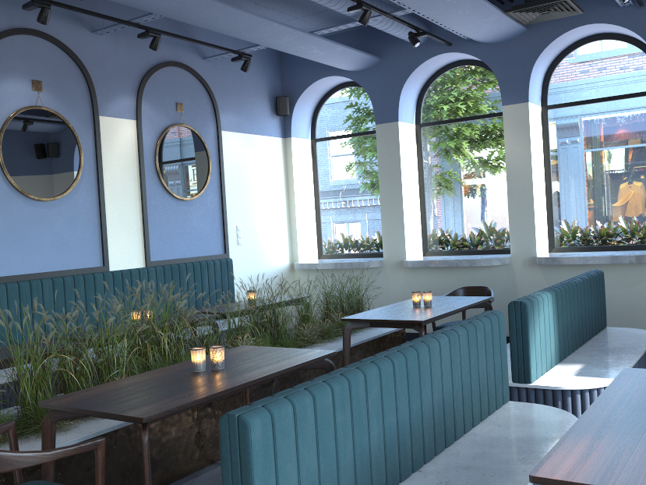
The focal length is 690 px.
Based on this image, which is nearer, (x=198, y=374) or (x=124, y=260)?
(x=198, y=374)

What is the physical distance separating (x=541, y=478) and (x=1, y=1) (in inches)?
235

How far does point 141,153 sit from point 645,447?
6.07 m

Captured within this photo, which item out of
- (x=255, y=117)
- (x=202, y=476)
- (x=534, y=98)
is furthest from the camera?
(x=255, y=117)

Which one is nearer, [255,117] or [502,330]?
[502,330]

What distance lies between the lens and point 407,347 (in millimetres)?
2864

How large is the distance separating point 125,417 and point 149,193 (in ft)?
15.6

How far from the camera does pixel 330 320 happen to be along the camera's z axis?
19.8ft

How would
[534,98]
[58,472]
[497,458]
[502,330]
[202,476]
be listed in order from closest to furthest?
[497,458]
[58,472]
[502,330]
[202,476]
[534,98]

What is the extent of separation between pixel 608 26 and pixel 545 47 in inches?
25.7

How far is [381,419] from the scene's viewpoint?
2.58 metres

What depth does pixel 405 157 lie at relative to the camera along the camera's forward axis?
8.52 m

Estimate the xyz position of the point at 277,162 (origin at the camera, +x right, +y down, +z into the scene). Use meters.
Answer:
(-0.61, -1.06, 9.18)

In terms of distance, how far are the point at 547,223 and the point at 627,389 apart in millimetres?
5460

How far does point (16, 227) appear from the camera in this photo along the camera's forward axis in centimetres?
601

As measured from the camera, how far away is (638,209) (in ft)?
24.4

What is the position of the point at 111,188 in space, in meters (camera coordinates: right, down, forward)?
(-2.10, -0.54, 6.89)

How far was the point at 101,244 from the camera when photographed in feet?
22.2

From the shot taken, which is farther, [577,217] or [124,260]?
[577,217]

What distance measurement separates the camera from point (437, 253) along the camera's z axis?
343 inches

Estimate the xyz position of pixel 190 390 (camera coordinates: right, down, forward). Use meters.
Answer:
(-0.61, 0.68, 3.19)

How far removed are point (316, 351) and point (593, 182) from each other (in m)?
4.96

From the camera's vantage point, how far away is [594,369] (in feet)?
14.5
